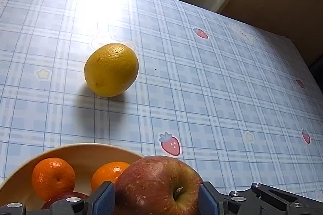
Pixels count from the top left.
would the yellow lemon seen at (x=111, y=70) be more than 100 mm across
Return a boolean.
False

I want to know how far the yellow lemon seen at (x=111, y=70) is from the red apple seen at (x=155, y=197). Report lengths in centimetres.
14.7 cm

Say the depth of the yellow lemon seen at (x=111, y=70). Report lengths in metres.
0.242 m

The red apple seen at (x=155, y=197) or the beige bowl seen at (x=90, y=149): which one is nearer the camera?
The red apple

